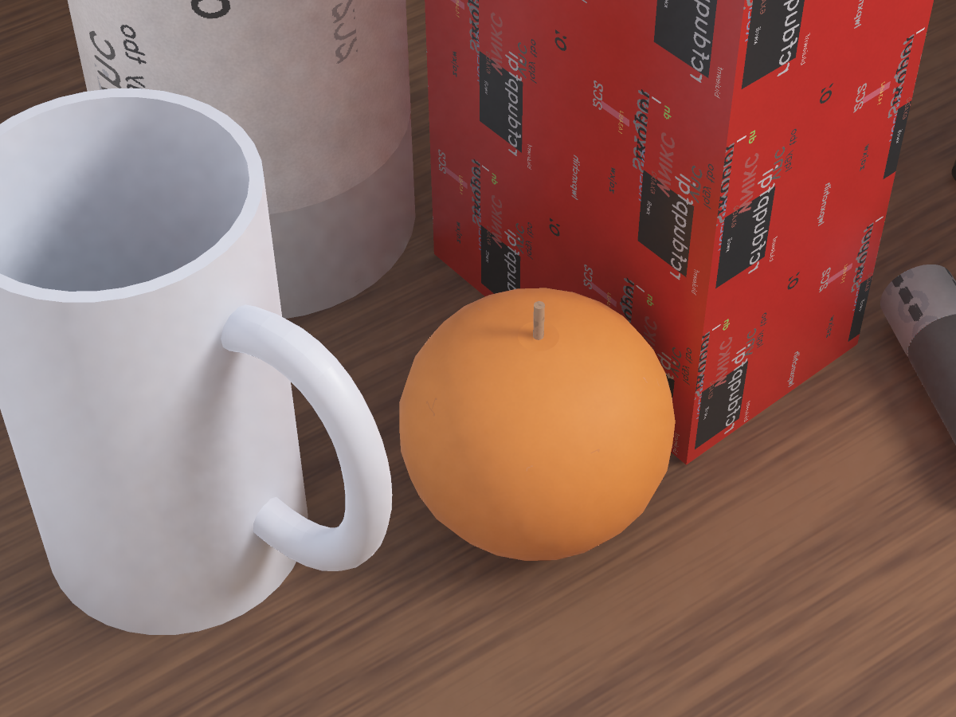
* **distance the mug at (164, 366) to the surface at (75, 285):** 0.069 m
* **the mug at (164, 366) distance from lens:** 0.354 m
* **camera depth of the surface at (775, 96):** 0.376 m
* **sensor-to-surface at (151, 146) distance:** 0.388 m
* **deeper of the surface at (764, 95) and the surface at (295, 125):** the surface at (295, 125)
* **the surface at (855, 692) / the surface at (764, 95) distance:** 0.141 m
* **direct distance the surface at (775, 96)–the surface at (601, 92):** 0.044 m
